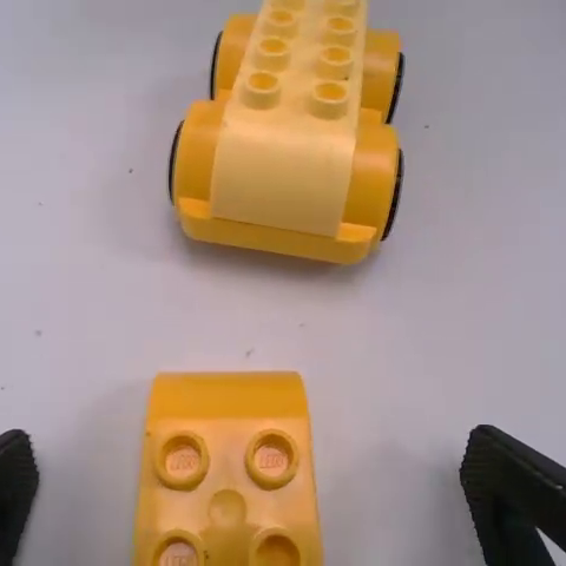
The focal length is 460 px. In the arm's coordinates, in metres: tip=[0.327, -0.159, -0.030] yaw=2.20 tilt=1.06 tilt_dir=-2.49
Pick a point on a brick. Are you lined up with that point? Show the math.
Brick: pixel (225, 471)
Where the gripper would land if lowered vertically: (250, 454)
Gap right in the image ≈ -0.004 m
Gap up in the image ≈ -0.006 m
Image right, in the arm's axes = (cos(yaw), sin(yaw)) = (cos(2.20), sin(2.20)) = (-0.589, 0.808)
Image up, in the arm's axes = (-sin(yaw), cos(yaw)) = (-0.808, -0.589)
Move = gap right · image right + gap up · image up = -0.004 · (-0.589, 0.808) + (-0.006) · (-0.808, -0.589) = (0.007, 0.000) m
Goal = tip + move = (0.327, -0.159) + (0.007, 0.000) = (0.334, -0.159) m
Distance to move = √(0.007² + 0.000²) = 0.007 m
Lined up (within 0.02 m)? 0.007 < 0.02, so yes
